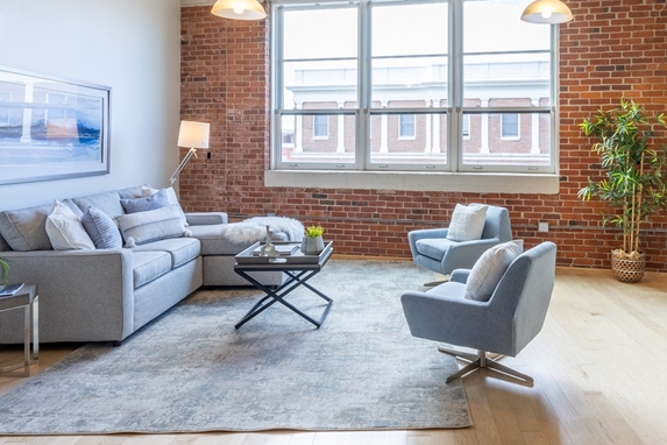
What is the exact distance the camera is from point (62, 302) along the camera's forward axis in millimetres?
3705

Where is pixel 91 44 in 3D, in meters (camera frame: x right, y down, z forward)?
(-2.32, -1.73, 5.19)

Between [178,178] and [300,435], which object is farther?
[178,178]

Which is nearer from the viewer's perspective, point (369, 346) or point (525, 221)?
point (369, 346)

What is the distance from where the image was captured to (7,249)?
388cm

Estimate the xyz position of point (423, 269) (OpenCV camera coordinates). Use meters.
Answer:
(1.02, 0.51, 5.89)

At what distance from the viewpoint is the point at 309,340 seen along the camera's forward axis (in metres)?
3.82

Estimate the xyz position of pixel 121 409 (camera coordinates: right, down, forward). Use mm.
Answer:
(-1081, 954, 2895)

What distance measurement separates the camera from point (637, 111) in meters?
5.12

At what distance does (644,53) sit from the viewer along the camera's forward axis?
5.44 metres

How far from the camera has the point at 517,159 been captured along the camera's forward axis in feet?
20.0

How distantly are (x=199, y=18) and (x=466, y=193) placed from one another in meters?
4.12

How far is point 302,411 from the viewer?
2800 millimetres

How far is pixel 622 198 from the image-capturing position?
17.7 feet

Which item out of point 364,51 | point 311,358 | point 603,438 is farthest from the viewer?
point 364,51

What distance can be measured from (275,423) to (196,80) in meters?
5.35

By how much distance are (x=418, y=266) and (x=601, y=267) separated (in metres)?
2.10

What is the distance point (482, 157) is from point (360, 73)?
6.06 ft

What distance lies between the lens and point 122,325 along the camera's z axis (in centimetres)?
374

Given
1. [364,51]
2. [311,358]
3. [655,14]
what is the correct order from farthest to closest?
[364,51] → [655,14] → [311,358]

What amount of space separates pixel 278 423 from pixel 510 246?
156 centimetres

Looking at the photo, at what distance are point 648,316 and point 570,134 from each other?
233 cm

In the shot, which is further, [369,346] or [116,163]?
[116,163]
